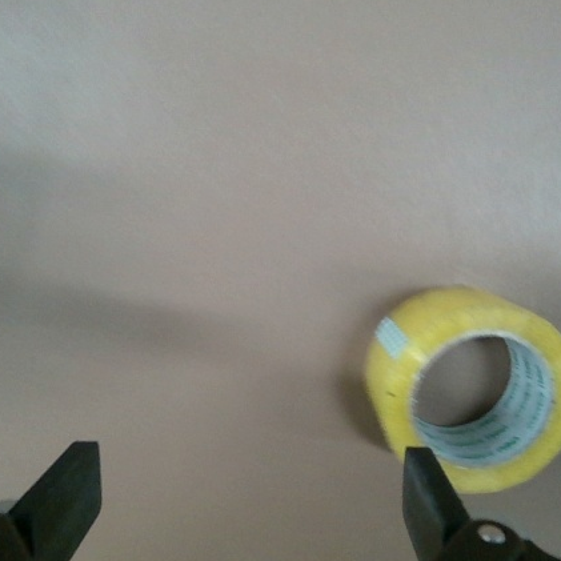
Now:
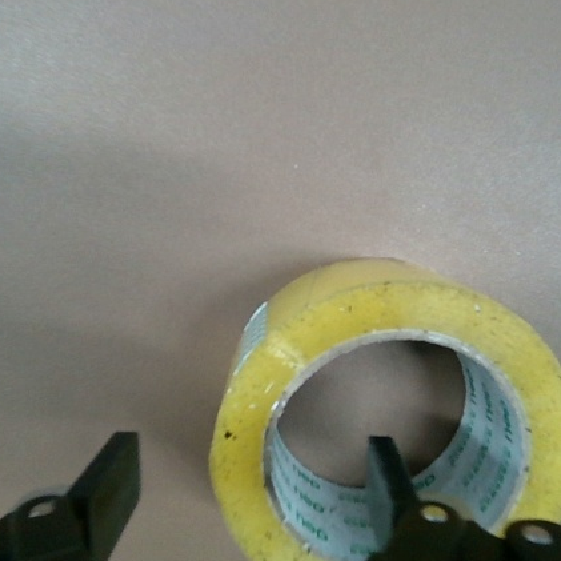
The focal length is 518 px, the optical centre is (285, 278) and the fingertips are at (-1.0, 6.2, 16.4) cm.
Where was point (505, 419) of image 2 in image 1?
[538, 375]
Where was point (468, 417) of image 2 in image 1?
[514, 376]
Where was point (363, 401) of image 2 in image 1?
[453, 372]
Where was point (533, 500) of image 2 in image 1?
[558, 418]
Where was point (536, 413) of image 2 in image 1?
[556, 370]
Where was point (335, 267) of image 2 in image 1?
[431, 294]
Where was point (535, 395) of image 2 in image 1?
[555, 360]
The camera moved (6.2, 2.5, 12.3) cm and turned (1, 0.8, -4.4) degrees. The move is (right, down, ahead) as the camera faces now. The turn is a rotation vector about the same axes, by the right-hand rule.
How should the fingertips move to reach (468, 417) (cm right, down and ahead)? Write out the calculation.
Same point in image 1: (514, 376)
Lens distortion: small
Without the rotation = (514, 376) rotated by (-1, -0.8, 4.4) degrees = (498, 402)
Parallax in x = 498 - 468 = 30 px
Pixels from centre = 498 - 285 = 213 px
Depth = (focal length * move right - pixels from centre * move ahead) / parallax = (518 * 6.2 - 213 * 12.3) / 30 = (3211.6 - 2619.9) / 30 = 591.7 / 30 = 19.7 cm
Right of the camera = (x - centre x) * depth / focal length = (468 - 285) * 19.7 / 518 = 7.0 cm
Down from the camera = (y - centre y) * depth / focal length = (417 - 278) * 19.7 / 518 = 5.3 cm
Offset = (right, down, depth) - fingertips = (7.0, 5.3, 19.7) - (-1.0, 6.2, 16.4) = (8.0, -0.9, 3.3) cm
Between the fingers? no
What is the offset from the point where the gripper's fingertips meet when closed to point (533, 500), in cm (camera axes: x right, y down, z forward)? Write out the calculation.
Same point in image 1: (558, 418)
Lens distortion: small
Without the rotation = (558, 418) rotated by (-1, -0.8, 4.4) degrees = (538, 447)
Parallax in y = 447 - 500 = -53 px
Pixels from centre = 447 - 278 = 169 px
Depth = (focal length * move down - pixels from centre * move ahead) / parallax = (518 * 2.5 - 169 * 12.3) / (-53) = (1295 - 2078.7) / (-53) = -783.7 / (-53) = 14.8 cm
Right of the camera = (x - centre x) * depth / focal length = (533 - 285) * 14.8 / 518 = 7.1 cm
Down from the camera = (y - centre y) * depth / focal length = (500 - 278) * 14.8 / 518 = 6.3 cm
Offset = (right, down, depth) - fingertips = (7.1, 6.3, 14.8) - (-1.0, 6.2, 16.4) = (8.1, 0.1, -1.6) cm
Between the fingers? no
